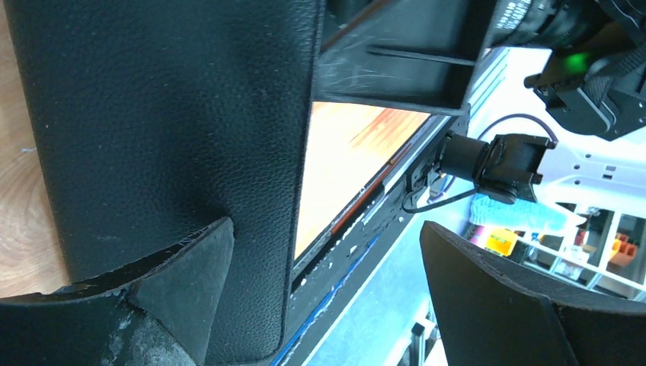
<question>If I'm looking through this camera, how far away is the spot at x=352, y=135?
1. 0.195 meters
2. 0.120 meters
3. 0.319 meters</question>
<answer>3. 0.319 meters</answer>
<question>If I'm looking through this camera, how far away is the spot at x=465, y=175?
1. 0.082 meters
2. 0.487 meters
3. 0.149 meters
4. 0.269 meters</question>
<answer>2. 0.487 meters</answer>
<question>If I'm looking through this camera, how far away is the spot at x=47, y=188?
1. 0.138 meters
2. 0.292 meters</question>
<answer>1. 0.138 meters</answer>
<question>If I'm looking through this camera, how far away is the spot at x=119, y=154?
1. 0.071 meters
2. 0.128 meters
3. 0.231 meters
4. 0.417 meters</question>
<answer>2. 0.128 meters</answer>
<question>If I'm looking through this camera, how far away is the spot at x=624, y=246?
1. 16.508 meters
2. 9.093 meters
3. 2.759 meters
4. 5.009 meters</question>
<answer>3. 2.759 meters</answer>
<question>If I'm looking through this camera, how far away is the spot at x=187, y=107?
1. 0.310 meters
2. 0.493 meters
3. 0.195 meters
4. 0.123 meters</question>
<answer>4. 0.123 meters</answer>
